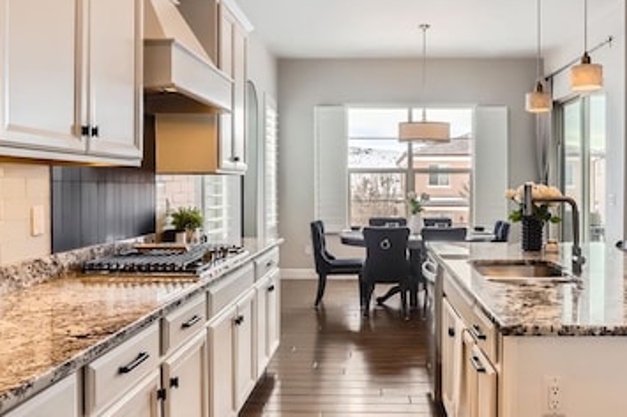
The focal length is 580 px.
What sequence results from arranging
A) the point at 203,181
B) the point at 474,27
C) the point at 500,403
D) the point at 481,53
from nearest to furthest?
the point at 500,403, the point at 203,181, the point at 474,27, the point at 481,53

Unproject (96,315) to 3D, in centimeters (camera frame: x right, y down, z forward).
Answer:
(-63, 31, 176)

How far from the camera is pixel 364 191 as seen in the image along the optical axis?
768 cm

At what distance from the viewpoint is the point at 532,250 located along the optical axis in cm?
326

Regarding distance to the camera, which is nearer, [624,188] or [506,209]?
[624,188]

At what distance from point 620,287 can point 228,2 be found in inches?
101

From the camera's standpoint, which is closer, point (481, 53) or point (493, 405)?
point (493, 405)

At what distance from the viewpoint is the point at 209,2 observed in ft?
10.5

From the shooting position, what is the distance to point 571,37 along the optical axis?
614 cm

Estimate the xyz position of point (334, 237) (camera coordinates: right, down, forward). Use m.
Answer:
(0.30, 0.38, 7.59)

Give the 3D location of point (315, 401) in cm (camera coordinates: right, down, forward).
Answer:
(2, 112, 342)

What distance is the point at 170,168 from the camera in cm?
328

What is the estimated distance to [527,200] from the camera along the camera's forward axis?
10.4 ft

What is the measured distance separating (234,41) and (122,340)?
2.32 m

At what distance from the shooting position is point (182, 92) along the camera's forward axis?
2532 mm

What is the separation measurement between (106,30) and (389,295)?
4.22 metres

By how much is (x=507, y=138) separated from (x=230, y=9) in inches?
196

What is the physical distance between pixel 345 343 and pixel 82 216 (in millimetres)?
2550

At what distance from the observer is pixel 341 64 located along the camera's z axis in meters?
7.55

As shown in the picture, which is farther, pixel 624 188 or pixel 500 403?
pixel 624 188

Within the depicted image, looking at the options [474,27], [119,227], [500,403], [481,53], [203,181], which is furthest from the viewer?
[481,53]

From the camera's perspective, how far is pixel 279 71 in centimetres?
762

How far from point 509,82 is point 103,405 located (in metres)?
6.92
